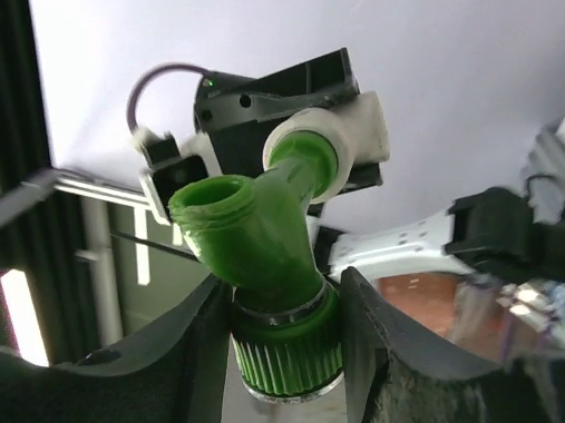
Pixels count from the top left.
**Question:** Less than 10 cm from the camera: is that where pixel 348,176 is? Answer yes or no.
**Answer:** No.

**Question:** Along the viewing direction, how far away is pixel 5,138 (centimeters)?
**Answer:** About 220.1 cm from the camera.

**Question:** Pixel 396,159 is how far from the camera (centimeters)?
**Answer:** The depth is 76.6 cm.

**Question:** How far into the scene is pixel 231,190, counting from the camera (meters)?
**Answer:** That's 0.117 m.

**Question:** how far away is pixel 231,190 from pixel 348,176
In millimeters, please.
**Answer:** Somewhere around 99 mm.

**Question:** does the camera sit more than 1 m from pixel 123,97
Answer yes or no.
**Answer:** No.

